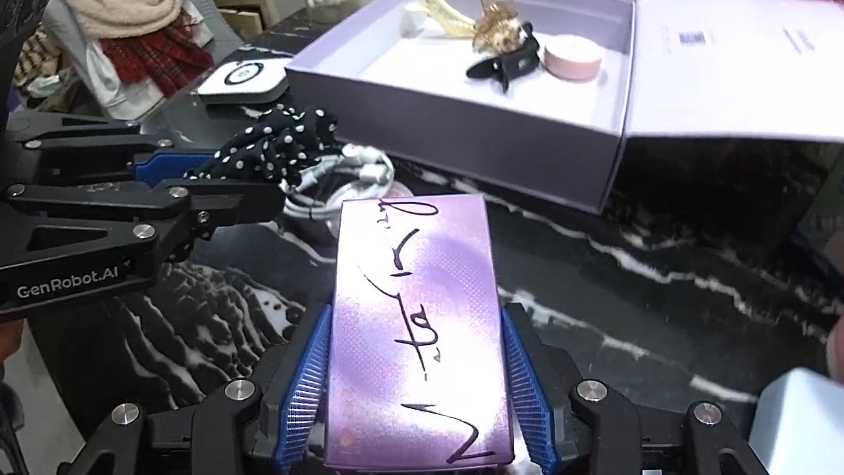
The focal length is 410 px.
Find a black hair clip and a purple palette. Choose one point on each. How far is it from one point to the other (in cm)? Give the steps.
Black hair clip: at (507, 67), depth ≈ 30.1 cm
Purple palette: at (419, 398), depth ≈ 9.8 cm
Offset in the image plane ≈ 17.3 cm
Depth offset = 30.1 - 9.8 = 20.3 cm
Distance = sqrt(offset in the image plane^2 + depth offset^2) = sqrt(17.3^2 + 20.3^2) = 26.7 cm
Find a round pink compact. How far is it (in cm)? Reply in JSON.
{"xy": [573, 57], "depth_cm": 29.6}
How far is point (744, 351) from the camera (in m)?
0.15
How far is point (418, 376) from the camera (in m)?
0.10
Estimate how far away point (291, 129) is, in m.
0.15
